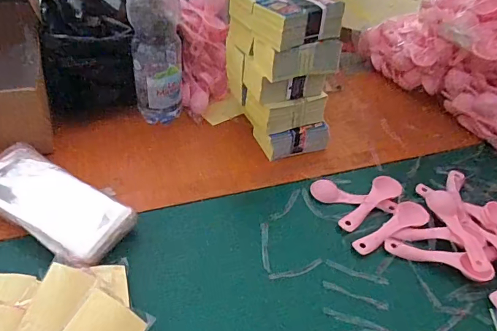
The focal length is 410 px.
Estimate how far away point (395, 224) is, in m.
0.503
